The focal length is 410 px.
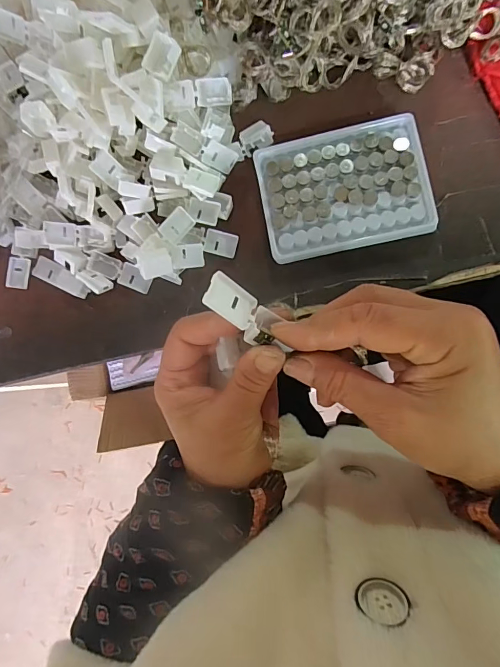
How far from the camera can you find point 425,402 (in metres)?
0.180

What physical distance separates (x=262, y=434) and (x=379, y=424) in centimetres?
7.3

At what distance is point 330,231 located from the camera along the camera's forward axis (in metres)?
0.328

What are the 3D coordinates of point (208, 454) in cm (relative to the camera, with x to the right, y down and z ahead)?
(-2.4, 7.0, 23.6)

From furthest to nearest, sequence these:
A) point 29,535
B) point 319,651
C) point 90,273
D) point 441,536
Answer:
point 29,535 > point 90,273 > point 441,536 > point 319,651

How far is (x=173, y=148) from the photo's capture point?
0.334m

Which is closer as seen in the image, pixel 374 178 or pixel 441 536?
pixel 441 536

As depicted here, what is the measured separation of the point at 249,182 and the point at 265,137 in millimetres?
41

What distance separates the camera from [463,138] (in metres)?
0.335

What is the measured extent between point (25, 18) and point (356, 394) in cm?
40.1

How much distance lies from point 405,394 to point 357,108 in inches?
10.81

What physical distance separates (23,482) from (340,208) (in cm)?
117.7

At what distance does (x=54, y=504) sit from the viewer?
1135 millimetres

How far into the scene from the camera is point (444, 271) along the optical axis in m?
0.327

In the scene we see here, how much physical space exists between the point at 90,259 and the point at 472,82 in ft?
1.151

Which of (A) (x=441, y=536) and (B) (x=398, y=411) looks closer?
(B) (x=398, y=411)

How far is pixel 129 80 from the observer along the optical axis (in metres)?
0.292

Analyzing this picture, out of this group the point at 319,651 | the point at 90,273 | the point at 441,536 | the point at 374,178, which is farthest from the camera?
the point at 90,273

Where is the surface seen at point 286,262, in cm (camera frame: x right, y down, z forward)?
(3.0, -5.9, 33.5)

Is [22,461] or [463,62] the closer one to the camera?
[463,62]

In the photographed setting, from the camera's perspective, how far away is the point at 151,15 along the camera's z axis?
0.946ft

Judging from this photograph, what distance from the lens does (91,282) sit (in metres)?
0.351

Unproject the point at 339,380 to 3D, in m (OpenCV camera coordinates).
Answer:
(0.043, 0.023, 0.197)
